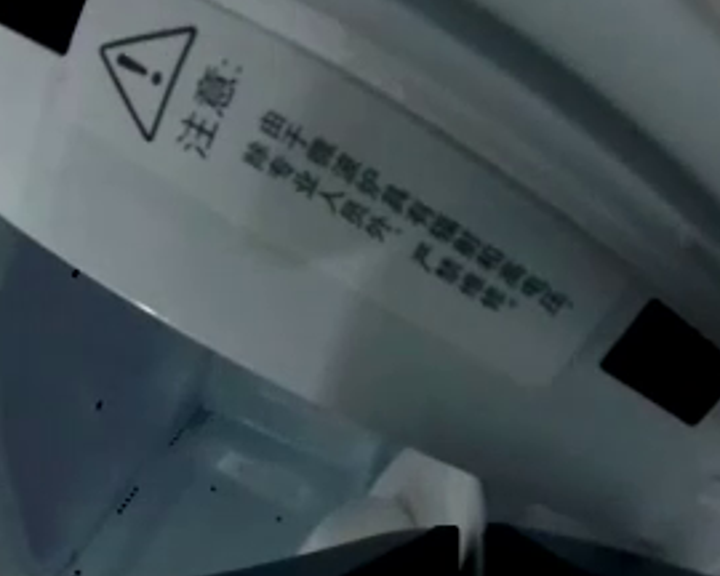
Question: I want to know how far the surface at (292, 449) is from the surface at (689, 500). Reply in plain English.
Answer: Just about 394 mm.

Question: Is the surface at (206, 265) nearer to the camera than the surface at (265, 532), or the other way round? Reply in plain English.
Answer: The surface at (206, 265) is closer to the camera.

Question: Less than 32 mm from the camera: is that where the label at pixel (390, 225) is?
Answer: no

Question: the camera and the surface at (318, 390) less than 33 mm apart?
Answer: no

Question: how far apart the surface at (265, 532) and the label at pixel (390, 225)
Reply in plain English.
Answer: About 369 mm apart.

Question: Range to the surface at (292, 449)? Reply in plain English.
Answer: Depth: 400 mm.

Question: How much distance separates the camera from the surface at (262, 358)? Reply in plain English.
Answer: That's 54 mm.

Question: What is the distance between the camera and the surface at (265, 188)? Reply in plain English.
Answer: The depth is 46 mm.

